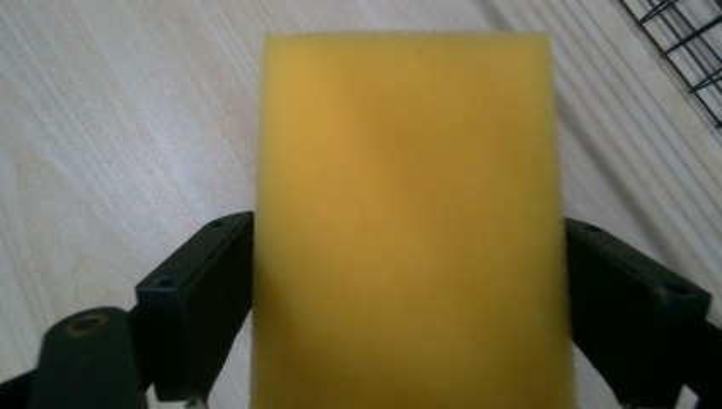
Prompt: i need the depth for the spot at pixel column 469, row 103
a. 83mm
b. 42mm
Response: a. 83mm

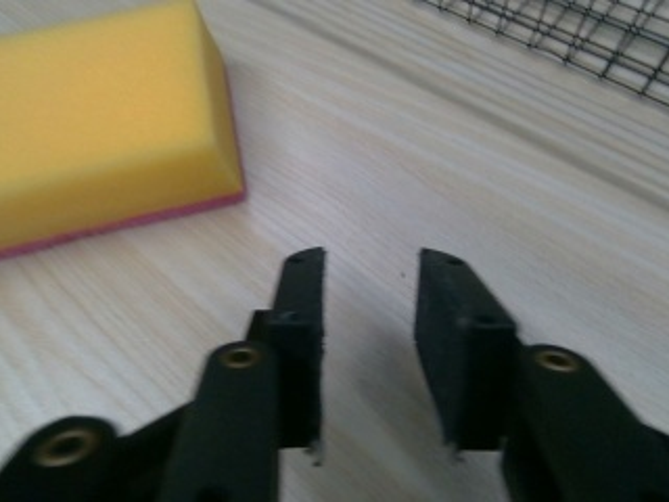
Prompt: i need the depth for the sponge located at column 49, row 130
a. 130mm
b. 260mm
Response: a. 130mm

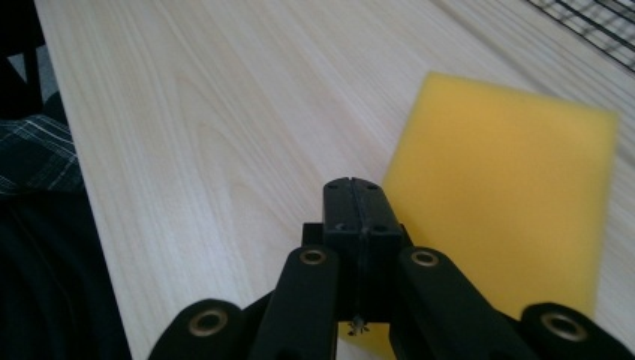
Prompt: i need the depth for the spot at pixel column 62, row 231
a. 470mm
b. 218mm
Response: b. 218mm

